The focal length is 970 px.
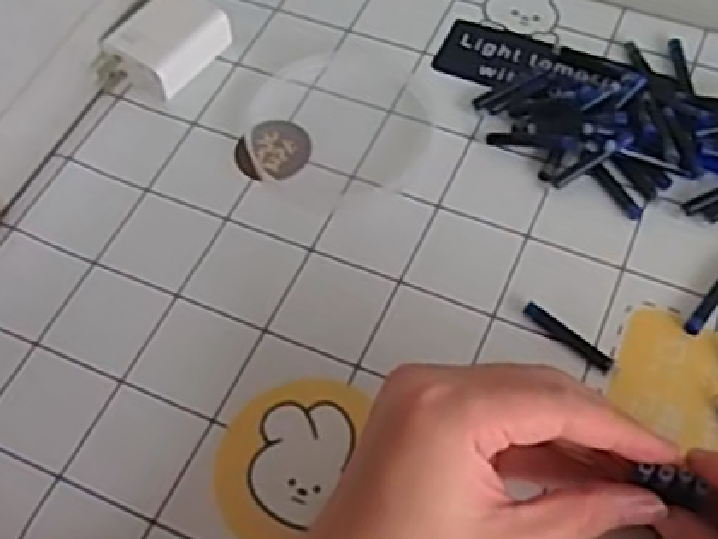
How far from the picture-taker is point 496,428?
0.345 metres

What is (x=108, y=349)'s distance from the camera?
46.4 cm

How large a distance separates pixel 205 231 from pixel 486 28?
208mm

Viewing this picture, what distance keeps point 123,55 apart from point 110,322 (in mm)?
158

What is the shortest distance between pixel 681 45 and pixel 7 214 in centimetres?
38.0

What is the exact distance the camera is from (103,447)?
0.440 metres

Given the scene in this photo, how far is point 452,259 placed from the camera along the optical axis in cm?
47.9

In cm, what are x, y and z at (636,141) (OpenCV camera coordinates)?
(14.3, -6.6, 49.1)

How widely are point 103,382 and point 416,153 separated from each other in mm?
196

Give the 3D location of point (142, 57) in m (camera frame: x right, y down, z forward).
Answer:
(-0.119, -0.117, 0.531)

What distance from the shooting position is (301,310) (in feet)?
1.543

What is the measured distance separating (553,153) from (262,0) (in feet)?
0.687

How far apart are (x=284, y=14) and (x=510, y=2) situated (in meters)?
0.137

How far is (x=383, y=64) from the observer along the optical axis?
1.813 ft

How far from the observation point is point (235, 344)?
0.461 m

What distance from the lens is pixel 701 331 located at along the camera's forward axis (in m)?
0.448

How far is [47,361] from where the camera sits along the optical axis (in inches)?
18.32

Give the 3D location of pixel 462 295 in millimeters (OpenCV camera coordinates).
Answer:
(50, 12, 471)
